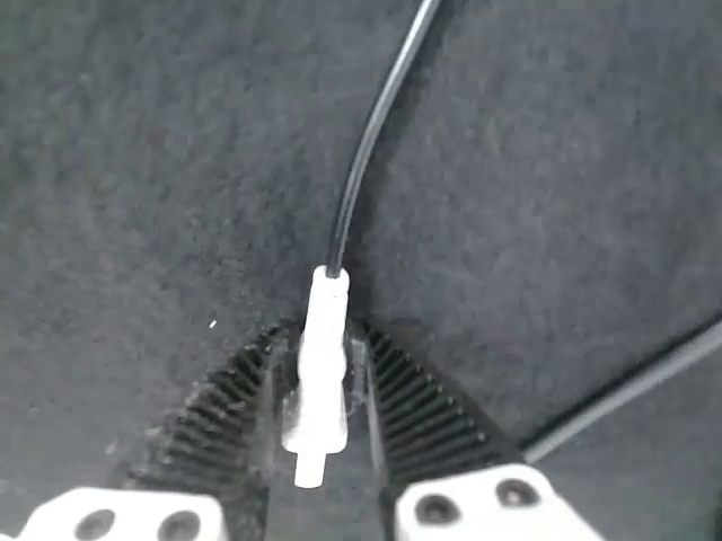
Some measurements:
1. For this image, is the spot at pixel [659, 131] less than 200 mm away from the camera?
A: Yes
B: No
A
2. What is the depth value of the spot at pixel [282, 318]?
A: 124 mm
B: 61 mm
A
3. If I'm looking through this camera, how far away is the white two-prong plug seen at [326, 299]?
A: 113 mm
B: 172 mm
A
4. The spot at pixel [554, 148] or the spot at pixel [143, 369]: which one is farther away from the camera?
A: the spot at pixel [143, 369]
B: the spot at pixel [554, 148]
A
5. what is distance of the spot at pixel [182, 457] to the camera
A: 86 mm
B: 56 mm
A
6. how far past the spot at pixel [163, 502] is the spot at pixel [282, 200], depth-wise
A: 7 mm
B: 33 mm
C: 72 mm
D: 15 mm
B
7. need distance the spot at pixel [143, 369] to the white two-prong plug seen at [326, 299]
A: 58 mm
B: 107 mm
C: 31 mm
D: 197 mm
A
